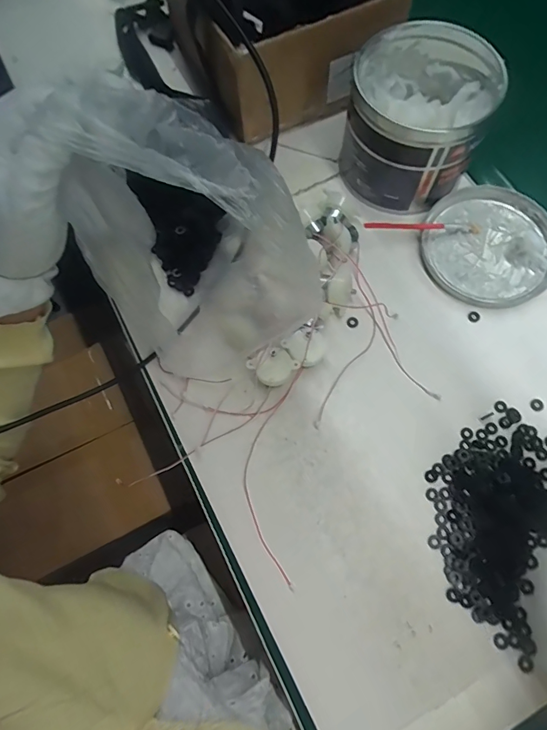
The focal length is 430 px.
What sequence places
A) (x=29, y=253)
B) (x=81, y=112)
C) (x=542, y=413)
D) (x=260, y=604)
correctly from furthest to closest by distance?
(x=542, y=413)
(x=260, y=604)
(x=29, y=253)
(x=81, y=112)

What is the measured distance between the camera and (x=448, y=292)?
41.3 centimetres

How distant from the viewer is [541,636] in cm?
31.8

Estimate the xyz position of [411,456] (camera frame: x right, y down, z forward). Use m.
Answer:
(0.117, 0.077, 0.363)

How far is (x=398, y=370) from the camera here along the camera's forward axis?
1.276ft

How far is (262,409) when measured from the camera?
1.237 ft

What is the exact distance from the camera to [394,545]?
341mm

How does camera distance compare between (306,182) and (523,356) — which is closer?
(523,356)

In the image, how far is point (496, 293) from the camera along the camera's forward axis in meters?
0.41

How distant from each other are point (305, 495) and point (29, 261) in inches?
10.23

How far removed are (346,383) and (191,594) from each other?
0.27 metres

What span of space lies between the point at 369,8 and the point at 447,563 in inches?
19.24

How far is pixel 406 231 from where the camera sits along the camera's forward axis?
1.395 feet

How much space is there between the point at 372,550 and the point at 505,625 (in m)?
0.11

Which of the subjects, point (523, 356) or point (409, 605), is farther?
point (523, 356)

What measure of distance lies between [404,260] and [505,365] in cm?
13.5

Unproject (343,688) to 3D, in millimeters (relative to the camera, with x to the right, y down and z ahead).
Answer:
(50, 232, 309)

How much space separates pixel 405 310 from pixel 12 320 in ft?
1.07

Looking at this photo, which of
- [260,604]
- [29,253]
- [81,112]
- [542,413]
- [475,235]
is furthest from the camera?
[475,235]

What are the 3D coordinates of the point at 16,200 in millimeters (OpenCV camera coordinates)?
(-135, -86, 227)

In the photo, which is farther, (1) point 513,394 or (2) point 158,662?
(1) point 513,394

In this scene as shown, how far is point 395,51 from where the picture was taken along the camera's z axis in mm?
408

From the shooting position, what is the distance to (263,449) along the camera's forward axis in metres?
0.37
